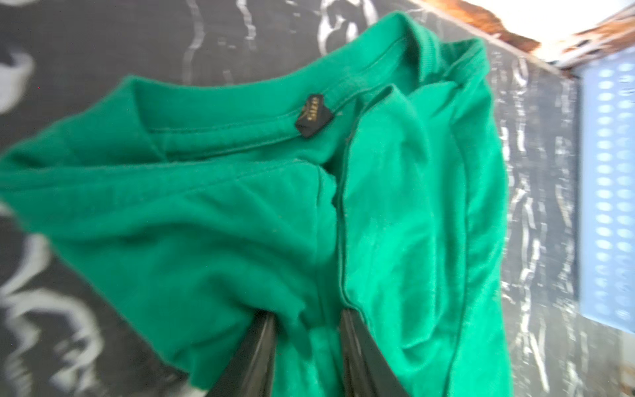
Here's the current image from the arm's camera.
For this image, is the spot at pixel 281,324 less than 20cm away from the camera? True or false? true
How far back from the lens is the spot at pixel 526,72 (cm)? 22.6
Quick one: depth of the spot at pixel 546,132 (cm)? 24.0
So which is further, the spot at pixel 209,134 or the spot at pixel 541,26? spot at pixel 541,26
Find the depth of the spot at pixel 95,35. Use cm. 7.7
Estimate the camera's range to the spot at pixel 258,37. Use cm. 10.2
